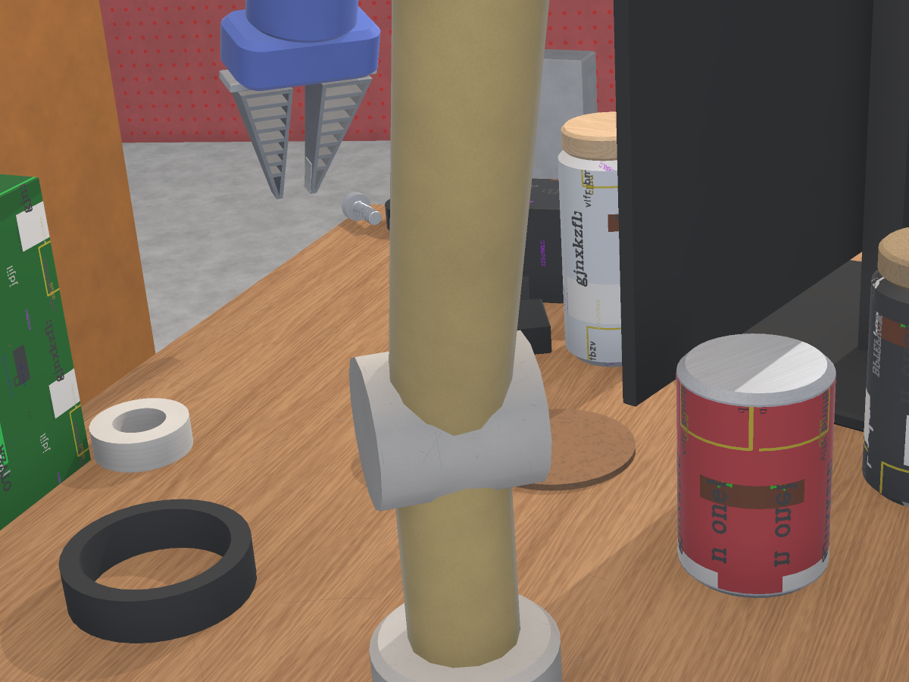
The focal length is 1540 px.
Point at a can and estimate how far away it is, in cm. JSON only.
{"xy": [754, 464], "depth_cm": 70.7}
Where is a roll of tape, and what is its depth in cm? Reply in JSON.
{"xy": [166, 603], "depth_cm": 73.3}
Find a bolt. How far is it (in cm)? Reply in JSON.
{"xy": [360, 208], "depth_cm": 125.5}
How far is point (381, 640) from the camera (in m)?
0.670
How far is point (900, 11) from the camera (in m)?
0.866
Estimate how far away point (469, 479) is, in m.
0.607
